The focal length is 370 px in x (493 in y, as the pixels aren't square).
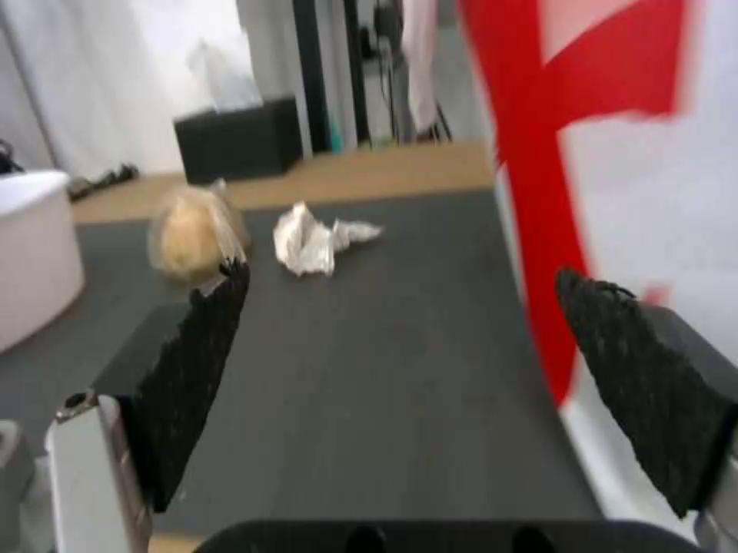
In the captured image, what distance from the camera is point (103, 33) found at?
2.628 feet

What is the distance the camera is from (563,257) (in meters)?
0.162

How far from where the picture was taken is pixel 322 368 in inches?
10.79

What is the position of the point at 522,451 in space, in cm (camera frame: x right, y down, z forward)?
(8.3, 7.1, 20.1)

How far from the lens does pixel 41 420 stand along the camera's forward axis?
26.6 cm

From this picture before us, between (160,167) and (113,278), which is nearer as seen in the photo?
(113,278)

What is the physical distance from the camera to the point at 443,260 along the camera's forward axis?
1.215ft

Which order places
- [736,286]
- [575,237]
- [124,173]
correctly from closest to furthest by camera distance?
1. [736,286]
2. [575,237]
3. [124,173]

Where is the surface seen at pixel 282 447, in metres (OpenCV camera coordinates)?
(-0.051, 0.077, 0.225)

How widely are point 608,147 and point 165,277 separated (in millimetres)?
422

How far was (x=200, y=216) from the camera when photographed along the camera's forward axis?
1.315 ft

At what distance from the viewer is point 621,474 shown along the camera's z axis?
15.6 centimetres

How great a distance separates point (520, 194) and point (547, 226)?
0.070 feet

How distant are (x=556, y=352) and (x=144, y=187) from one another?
33.73 inches

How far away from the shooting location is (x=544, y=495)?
181 millimetres

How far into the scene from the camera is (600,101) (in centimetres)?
13.2

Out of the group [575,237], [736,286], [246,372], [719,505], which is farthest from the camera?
[246,372]

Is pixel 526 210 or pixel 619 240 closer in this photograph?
pixel 619 240

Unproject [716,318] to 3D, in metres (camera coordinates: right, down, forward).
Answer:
(0.118, 0.011, 0.126)

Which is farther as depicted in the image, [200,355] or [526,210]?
[526,210]

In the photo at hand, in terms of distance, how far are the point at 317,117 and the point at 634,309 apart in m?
0.890

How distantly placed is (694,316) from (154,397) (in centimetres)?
16.5

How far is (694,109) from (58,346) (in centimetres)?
44.4
